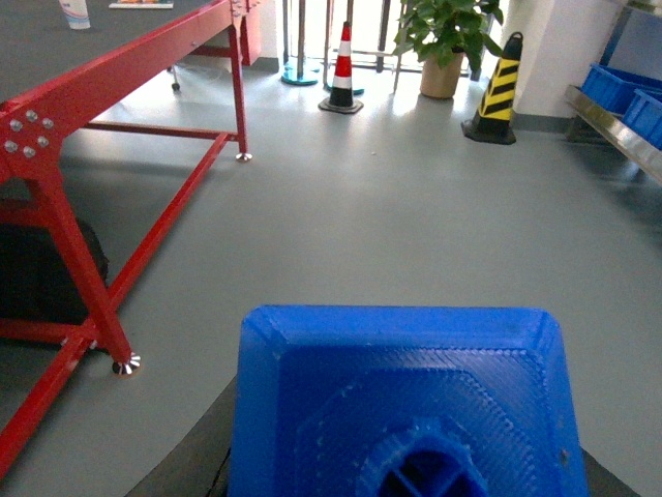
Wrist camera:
Operator: For this image, determine the depth of the spot at x=523, y=421.
Robot: I'd estimate 6.2 centimetres.
Operator: The spot at x=537, y=358 — depth?
Robot: I'd say 6.4 centimetres.
Operator: How far is the spot at x=469, y=346 from where the picture was taken?
Robot: 6.4 centimetres or so.
Operator: At what distance from the camera does the spot at x=188, y=44 appear?
Robot: Roughly 140.6 centimetres.
Operator: What's the camera depth reading for the spot at x=140, y=372?
Robot: The camera is 125.6 centimetres from the spot at x=140, y=372.
Operator: camera to the spot at x=60, y=251 distance pls
Robot: 92.3 centimetres from the camera.
Operator: please estimate depth for the spot at x=424, y=378
Robot: Close to 6.3 centimetres.
